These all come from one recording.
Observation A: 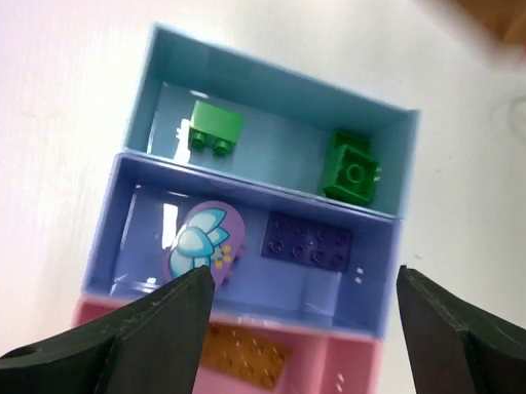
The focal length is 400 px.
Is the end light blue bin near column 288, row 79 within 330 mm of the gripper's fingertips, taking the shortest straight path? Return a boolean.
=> True
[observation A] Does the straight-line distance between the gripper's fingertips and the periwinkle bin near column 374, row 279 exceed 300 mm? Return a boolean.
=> False
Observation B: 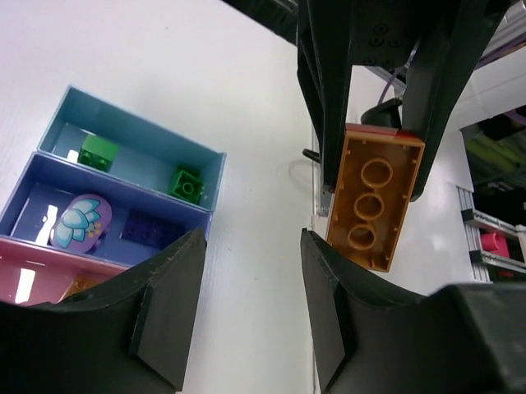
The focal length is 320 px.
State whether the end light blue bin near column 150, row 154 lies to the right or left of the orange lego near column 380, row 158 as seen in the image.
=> left
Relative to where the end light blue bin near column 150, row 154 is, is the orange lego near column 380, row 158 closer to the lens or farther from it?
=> closer
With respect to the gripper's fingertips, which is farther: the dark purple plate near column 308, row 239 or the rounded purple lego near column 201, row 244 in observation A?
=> dark purple plate
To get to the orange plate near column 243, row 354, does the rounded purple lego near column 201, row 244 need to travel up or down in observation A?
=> down
